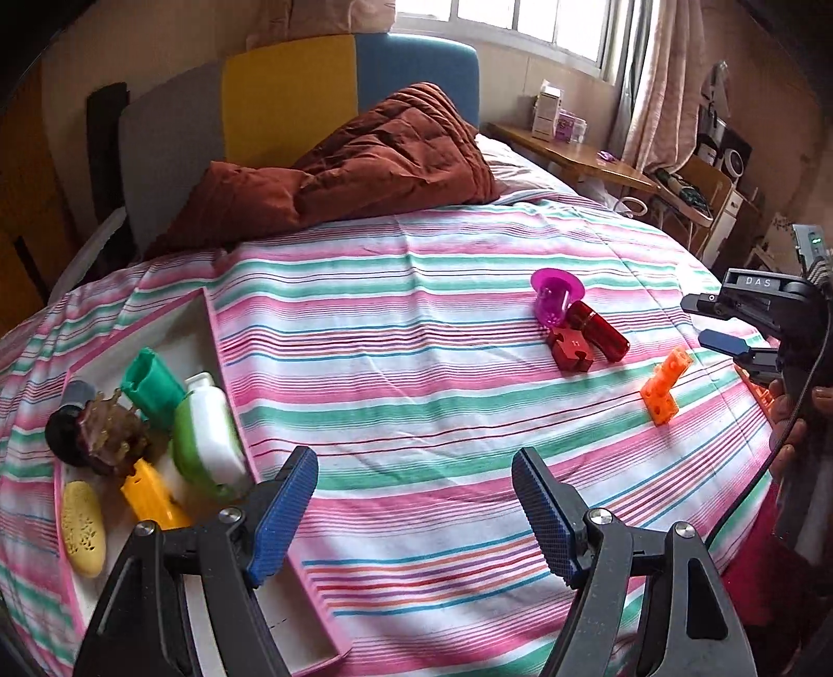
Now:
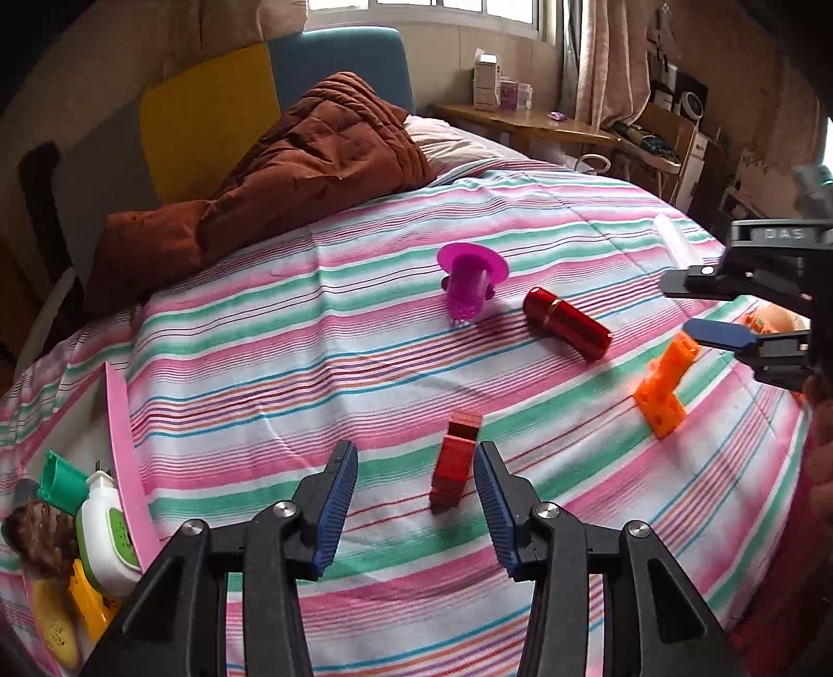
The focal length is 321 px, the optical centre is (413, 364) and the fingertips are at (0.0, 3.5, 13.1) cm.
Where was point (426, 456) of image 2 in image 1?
[496, 401]
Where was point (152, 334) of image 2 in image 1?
[248, 275]
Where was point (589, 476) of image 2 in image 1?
[605, 437]
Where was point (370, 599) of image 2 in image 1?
[450, 499]
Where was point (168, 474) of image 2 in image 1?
[270, 389]
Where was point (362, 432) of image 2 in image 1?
[451, 376]
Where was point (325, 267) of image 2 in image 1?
[413, 253]
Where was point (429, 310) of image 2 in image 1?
[498, 302]
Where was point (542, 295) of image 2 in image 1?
[583, 306]
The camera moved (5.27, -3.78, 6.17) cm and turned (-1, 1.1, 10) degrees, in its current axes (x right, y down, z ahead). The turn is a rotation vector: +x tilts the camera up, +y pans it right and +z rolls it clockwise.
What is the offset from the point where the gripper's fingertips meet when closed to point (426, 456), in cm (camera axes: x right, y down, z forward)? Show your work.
In image 1: (496, 401)
Lens distortion: small
Without the rotation = (496, 401) rotated by (1, -1.1, -10) degrees = (494, 381)
Parallax in y = 381 - 456 = -75 px
Pixels from centre = 381 - 364 = 17 px
Depth = (focal length * move down - pixels from centre * move ahead) / parallax = (321 * (-3.78) - 17 * 6.17) / (-75) = (-1213.38 - 104.89) / (-75) = -1318.27 / (-75) = 17.6 cm
Right of the camera ≈ 0.7 cm
Down from the camera ≈ 5.2 cm
Offset = (right, down, depth) - fingertips = (0.7, 5.2, 17.6) - (0.0, 3.5, 13.1) = (0.7, 1.7, 4.5) cm
Between the fingers? no
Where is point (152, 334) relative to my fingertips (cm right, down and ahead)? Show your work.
In image 1: (248, 275)
Lens distortion: too large to triangulate
Depth ≈ 22.1 cm
Right of the camera ≈ -24.0 cm
Down from the camera ≈ -2.7 cm
Offset = (right, down, depth) - fingertips = (-24.0, -2.7, 22.1) - (0.0, 3.5, 13.1) = (-24.0, -6.2, 9.0) cm
Between the fingers? no
